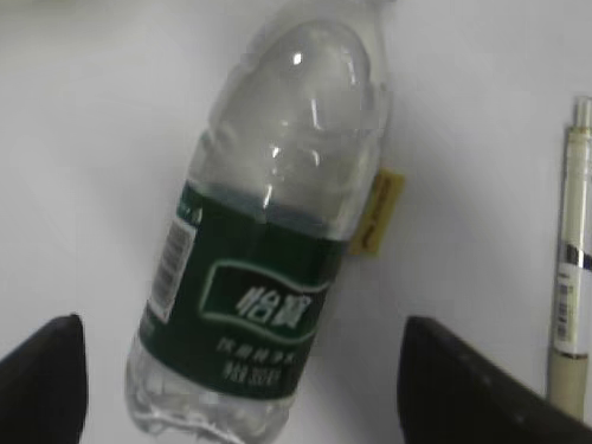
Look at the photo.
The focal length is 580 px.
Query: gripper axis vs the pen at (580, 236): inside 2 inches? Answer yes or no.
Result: no
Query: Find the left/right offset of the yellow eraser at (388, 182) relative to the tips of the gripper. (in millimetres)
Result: Roughly 56 millimetres right.
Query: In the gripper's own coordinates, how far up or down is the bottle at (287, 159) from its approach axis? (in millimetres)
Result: Shift 26 millimetres up.
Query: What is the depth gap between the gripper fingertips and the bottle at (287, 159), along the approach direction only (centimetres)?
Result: Approx. 6.8 centimetres.
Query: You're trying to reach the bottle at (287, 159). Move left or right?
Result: That's right.
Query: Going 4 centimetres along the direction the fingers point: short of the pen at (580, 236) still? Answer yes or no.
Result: yes
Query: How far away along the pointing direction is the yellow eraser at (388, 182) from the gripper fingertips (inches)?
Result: Looks like 4.1 inches.
